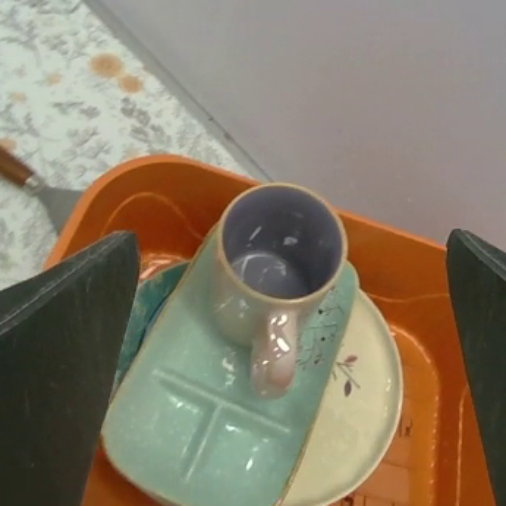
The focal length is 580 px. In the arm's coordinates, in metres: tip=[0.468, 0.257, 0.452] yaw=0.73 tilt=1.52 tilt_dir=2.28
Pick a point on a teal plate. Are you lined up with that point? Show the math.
Teal plate: pixel (189, 434)
Where the gripper would land, going straight down: (167, 460)
Gap right in the image: about 0.015 m
Gap up in the image: about 0.018 m
Image right, in the arm's axes = (cos(yaw), sin(yaw)) = (cos(0.73), sin(0.73)) = (0.745, 0.667)
Image up, in the arm's axes = (-sin(yaw), cos(yaw)) = (-0.667, 0.745)
Move = gap right * image right + gap up * image up = 0.015 * (0.745, 0.667) + 0.018 * (-0.667, 0.745) = (-0.001, 0.023) m
Target = tip + move = (0.468, 0.257) + (-0.001, 0.023) = (0.467, 0.280) m
Length of the move = sqrt((-0.001)^2 + 0.023^2) = 0.023 m
Lined up (within 0.02 m)? 0.023 >= 0.02, so no
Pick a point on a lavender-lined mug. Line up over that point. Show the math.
Lavender-lined mug: pixel (282, 250)
Where the gripper would land, going straight down: (167, 460)
Gap right in the image: about 0.055 m
Gap up in the image: about 0.123 m
Image right, in the arm's axes = (cos(yaw), sin(yaw)) = (cos(0.73), sin(0.73)) = (0.745, 0.667)
Image up, in the arm's axes = (-sin(yaw), cos(yaw)) = (-0.667, 0.745)
Move = gap right * image right + gap up * image up = 0.055 * (0.745, 0.667) + 0.123 * (-0.667, 0.745) = (-0.041, 0.128) m
Target = tip + move = (0.468, 0.257) + (-0.041, 0.128) = (0.427, 0.385) m
Length of the move = sqrt((-0.041)^2 + 0.128^2) = 0.134 m
Already lined up (within 0.02 m)? 0.134 >= 0.02, so no
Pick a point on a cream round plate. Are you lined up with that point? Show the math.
Cream round plate: pixel (360, 411)
Where the gripper would land, going straight down: (167, 460)
Gap right in the image: about 0.149 m
Gap up in the image: about 0.045 m
Image right, in the arm's axes = (cos(yaw), sin(yaw)) = (cos(0.73), sin(0.73)) = (0.745, 0.667)
Image up, in the arm's axes = (-sin(yaw), cos(yaw)) = (-0.667, 0.745)
Move = gap right * image right + gap up * image up = 0.149 * (0.745, 0.667) + 0.045 * (-0.667, 0.745) = (0.081, 0.133) m
Target = tip + move = (0.468, 0.257) + (0.081, 0.133) = (0.549, 0.390) m
Length of the move = sqrt(0.081^2 + 0.133^2) = 0.156 m
Lined up (within 0.02 m)? 0.156 >= 0.02, so no
